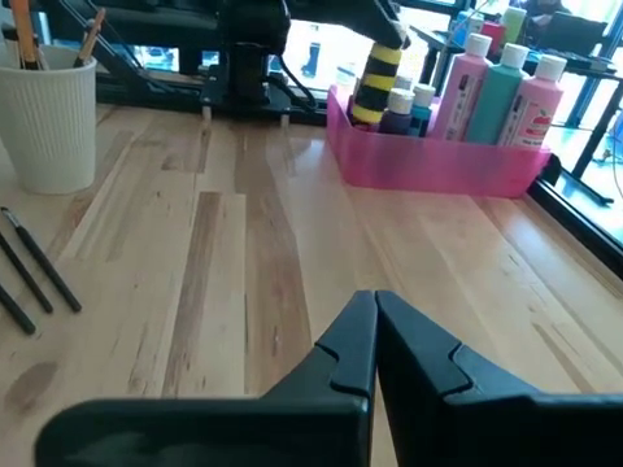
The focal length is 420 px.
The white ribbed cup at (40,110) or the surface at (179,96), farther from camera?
surface at (179,96)
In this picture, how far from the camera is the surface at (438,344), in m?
0.072
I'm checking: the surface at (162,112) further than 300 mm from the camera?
Yes.
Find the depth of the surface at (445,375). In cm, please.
6.2
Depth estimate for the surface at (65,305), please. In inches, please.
10.9
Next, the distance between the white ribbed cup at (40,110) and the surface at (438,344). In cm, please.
37.3
